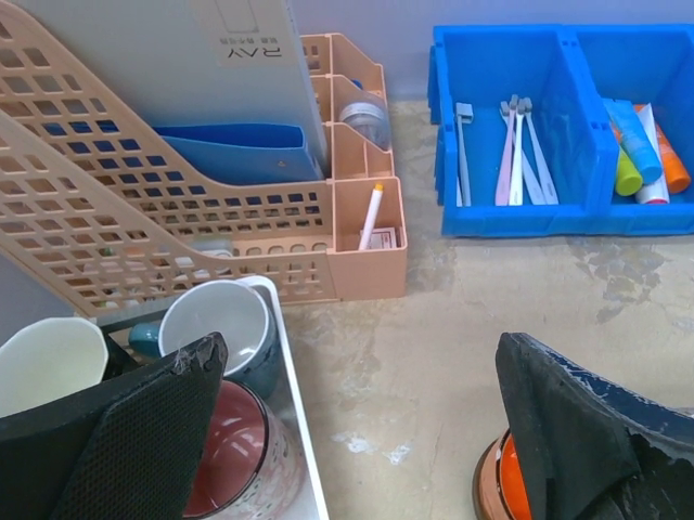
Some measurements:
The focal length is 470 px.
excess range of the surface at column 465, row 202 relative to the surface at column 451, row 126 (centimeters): 7.3
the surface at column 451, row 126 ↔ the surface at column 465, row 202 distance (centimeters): 10.2
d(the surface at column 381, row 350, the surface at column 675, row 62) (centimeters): 48.9
